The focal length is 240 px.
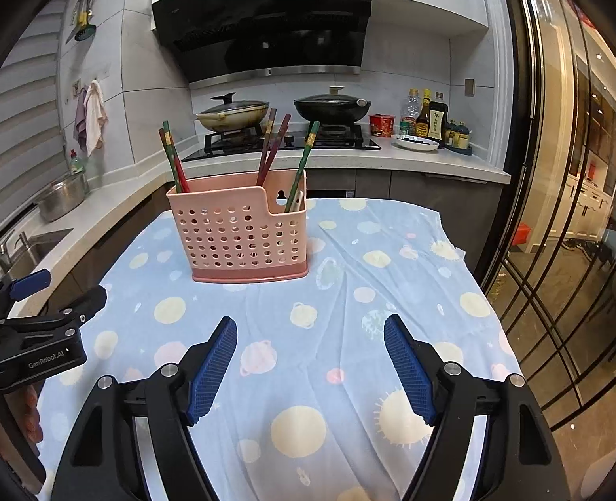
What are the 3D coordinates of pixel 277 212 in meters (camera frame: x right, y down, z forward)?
(-0.046, -0.057, 0.366)

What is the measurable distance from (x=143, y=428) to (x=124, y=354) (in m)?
0.114

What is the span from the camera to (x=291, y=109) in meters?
1.143

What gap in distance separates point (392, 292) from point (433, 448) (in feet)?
1.013

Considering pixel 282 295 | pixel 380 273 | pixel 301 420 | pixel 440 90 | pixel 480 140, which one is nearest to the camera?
pixel 301 420

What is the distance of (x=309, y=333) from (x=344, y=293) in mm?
82

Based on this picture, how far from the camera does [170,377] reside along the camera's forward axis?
0.210 ft

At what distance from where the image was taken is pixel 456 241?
2.965ft

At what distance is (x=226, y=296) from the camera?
0.333m

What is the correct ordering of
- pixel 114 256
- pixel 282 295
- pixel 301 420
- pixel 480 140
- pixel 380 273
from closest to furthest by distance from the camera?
1. pixel 301 420
2. pixel 282 295
3. pixel 380 273
4. pixel 114 256
5. pixel 480 140

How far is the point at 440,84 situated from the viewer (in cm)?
99.1

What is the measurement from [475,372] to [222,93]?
1.477 meters

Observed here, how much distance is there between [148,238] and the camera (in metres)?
0.474

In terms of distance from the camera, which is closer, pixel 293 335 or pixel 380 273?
pixel 293 335

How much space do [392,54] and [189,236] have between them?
1333 millimetres

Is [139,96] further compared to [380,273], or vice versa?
[139,96]

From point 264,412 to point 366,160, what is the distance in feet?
2.379

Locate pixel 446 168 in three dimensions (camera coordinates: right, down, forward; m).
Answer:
(0.476, -0.285, 0.718)

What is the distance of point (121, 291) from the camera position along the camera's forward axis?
0.333 metres

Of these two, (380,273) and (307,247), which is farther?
(307,247)

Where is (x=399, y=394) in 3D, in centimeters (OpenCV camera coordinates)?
(9.4, 14.8, 21.0)

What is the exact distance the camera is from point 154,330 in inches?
10.89

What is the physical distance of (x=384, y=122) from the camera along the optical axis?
3.362ft
